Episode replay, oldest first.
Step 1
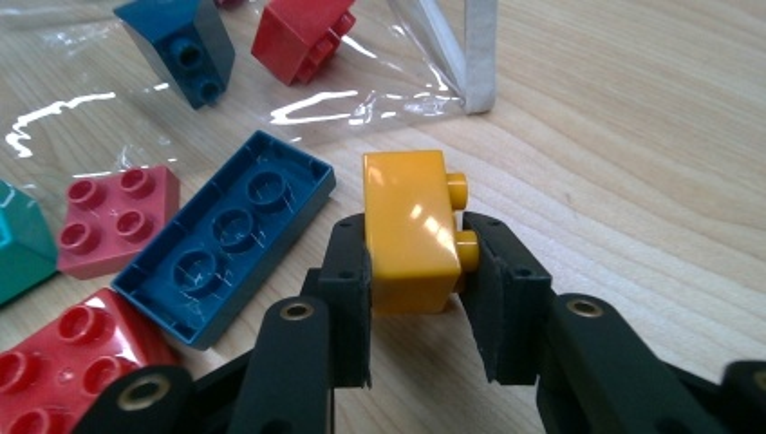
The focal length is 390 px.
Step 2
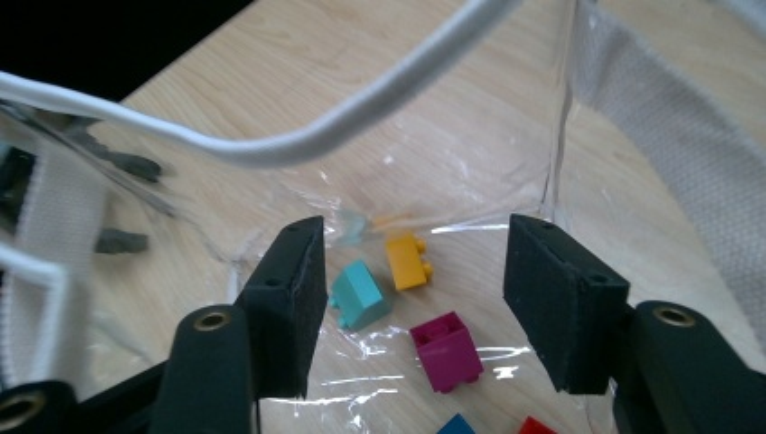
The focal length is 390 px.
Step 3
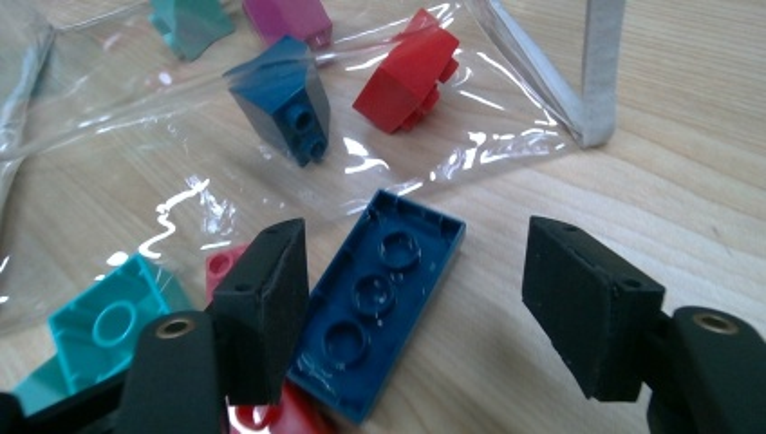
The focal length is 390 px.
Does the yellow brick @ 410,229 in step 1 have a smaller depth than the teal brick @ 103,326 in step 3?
yep
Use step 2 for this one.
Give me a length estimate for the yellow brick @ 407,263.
35 mm
